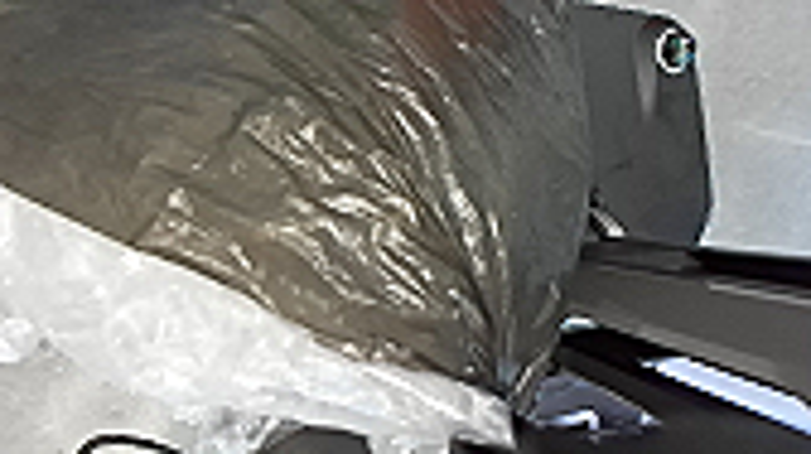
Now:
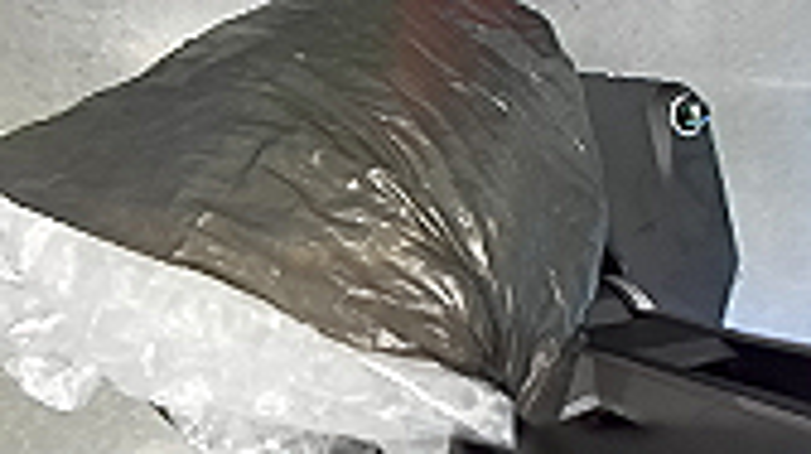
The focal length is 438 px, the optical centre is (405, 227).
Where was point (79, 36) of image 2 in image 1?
out of view
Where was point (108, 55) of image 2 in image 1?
out of view
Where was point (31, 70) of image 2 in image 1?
out of view
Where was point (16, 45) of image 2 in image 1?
out of view
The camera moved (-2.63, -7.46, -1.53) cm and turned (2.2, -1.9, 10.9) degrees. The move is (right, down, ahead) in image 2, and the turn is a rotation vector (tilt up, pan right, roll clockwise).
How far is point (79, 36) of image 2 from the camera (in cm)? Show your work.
Same point in image 1: out of view, so can't triangulate
Depth by eye ≈ 63.5 cm
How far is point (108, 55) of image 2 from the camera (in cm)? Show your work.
Same point in image 1: out of view, so can't triangulate
Depth by eye ≈ 64.5 cm
